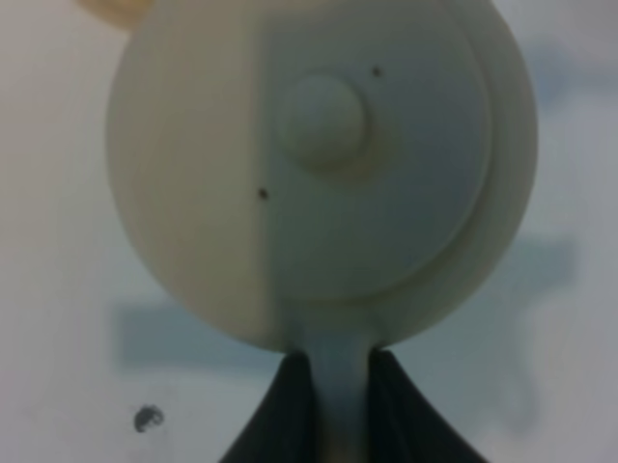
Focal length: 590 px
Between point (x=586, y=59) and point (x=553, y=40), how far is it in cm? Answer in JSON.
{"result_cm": 2.3}
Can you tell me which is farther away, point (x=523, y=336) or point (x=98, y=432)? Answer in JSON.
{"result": "point (x=523, y=336)"}
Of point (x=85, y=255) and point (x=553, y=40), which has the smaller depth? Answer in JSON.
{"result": "point (x=85, y=255)"}
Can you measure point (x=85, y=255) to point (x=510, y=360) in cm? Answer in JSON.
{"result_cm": 20.1}
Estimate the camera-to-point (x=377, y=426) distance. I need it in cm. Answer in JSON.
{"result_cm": 9.8}
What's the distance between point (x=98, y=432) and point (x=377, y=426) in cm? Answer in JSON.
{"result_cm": 14.9}
